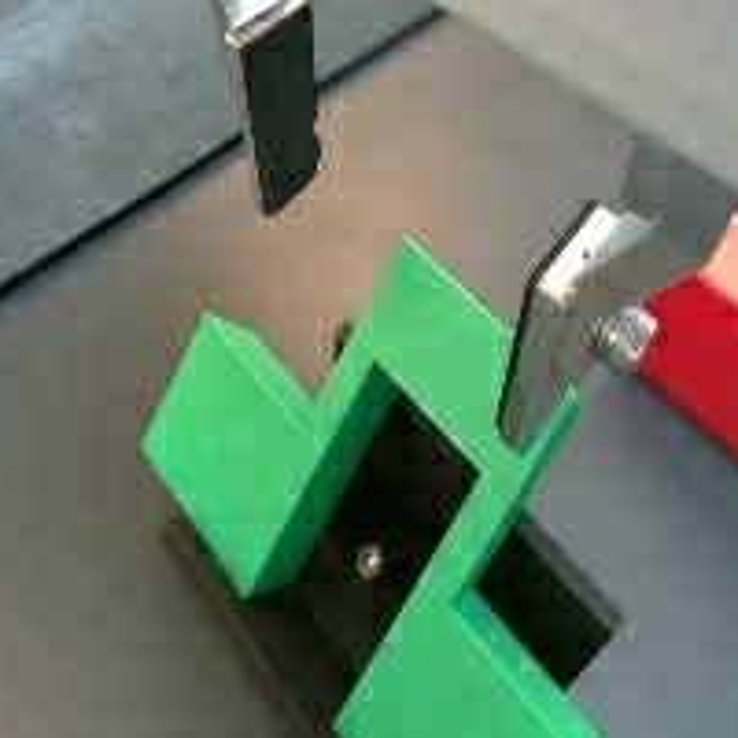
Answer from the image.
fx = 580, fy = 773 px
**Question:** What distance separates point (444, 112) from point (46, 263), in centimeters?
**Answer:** roughly 24.0 cm

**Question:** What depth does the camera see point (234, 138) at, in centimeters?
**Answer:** roughly 33.6 cm

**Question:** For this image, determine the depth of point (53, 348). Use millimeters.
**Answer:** roughly 261 mm

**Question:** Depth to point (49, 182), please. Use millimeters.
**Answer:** roughly 279 mm

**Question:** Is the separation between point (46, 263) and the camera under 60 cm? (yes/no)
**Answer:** yes

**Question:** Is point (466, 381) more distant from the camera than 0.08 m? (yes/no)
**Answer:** yes

